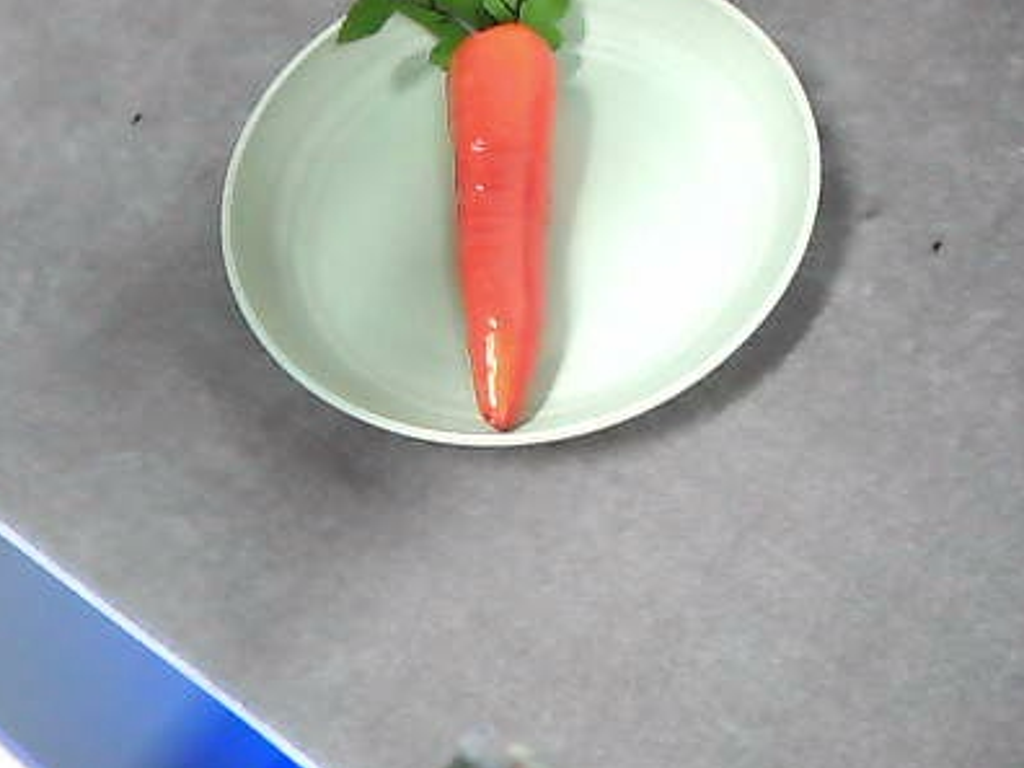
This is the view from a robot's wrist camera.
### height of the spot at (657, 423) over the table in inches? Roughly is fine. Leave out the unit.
0

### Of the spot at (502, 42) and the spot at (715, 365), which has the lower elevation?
spot at (715, 365)

